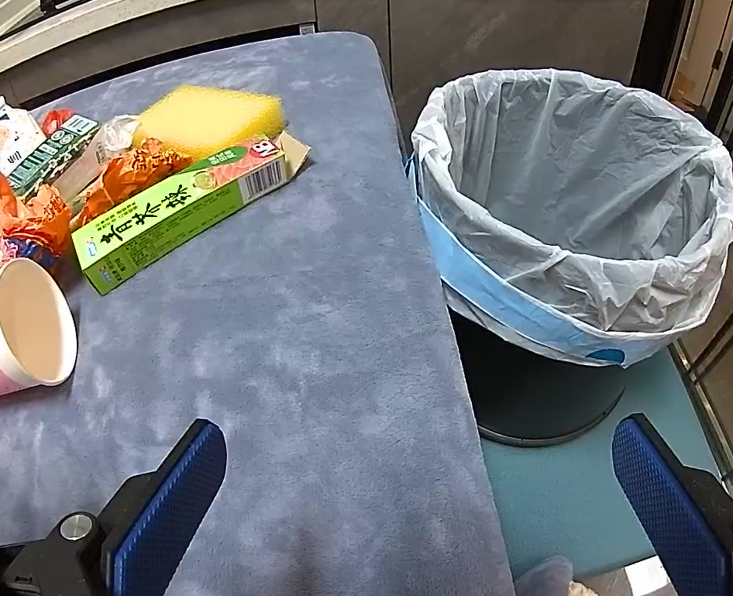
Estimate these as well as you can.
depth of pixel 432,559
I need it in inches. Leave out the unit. 7
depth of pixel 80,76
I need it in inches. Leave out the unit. 27
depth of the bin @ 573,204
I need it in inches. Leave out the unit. 18
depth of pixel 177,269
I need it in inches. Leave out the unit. 11
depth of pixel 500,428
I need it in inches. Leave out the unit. 18
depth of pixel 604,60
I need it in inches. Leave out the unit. 31
